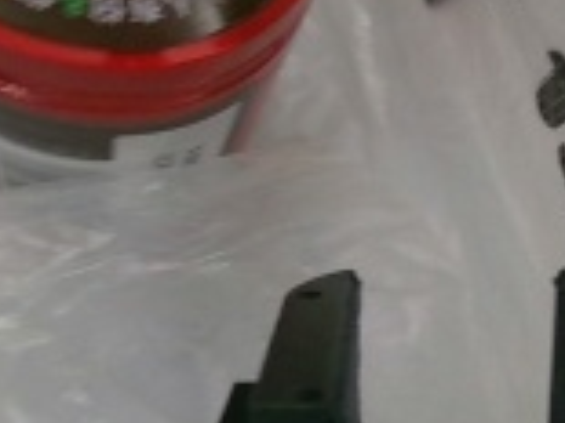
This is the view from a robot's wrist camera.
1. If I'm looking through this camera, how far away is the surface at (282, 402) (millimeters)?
about 74 millimeters
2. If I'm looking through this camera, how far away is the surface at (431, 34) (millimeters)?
about 199 millimeters
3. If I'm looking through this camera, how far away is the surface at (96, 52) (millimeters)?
about 101 millimeters
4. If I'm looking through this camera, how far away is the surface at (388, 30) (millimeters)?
about 198 millimeters
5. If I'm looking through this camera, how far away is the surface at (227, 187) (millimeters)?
about 176 millimeters
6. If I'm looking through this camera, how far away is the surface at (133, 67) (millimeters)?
about 103 millimeters
